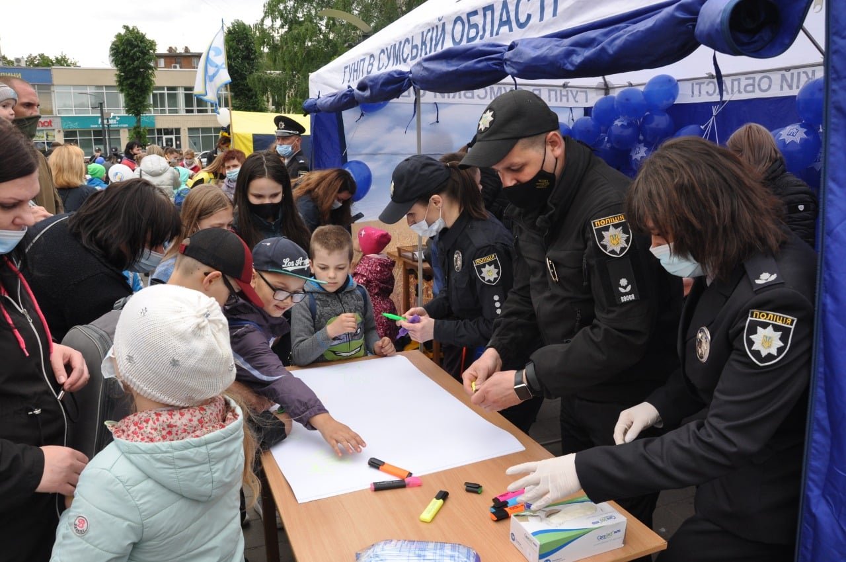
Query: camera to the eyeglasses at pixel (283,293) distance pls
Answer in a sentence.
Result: The eyeglasses at pixel (283,293) lies at roughly 2.22 metres from the camera.
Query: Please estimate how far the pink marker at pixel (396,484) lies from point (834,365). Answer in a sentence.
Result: The pink marker at pixel (396,484) and point (834,365) sit about 0.95 metres from each other.
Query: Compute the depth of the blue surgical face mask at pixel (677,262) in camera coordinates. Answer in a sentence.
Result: The blue surgical face mask at pixel (677,262) has a depth from the camera of 1.65 metres.
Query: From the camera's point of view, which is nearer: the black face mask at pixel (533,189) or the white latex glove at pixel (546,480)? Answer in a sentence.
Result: Of the black face mask at pixel (533,189) and the white latex glove at pixel (546,480), nearest the camera position is the white latex glove.
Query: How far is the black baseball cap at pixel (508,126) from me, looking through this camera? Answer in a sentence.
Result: The estimated depth of the black baseball cap at pixel (508,126) from the camera is 1.94 metres.
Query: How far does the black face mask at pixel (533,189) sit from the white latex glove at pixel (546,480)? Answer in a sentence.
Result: The distance of the white latex glove at pixel (546,480) from the black face mask at pixel (533,189) is about 0.74 metres.
